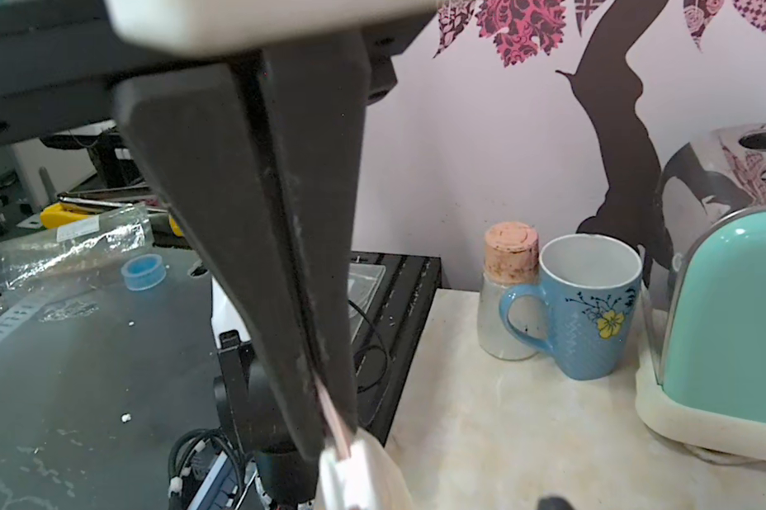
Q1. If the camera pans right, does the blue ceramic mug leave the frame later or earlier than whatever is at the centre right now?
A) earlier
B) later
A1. B

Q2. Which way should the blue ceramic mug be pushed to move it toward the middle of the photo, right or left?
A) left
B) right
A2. A

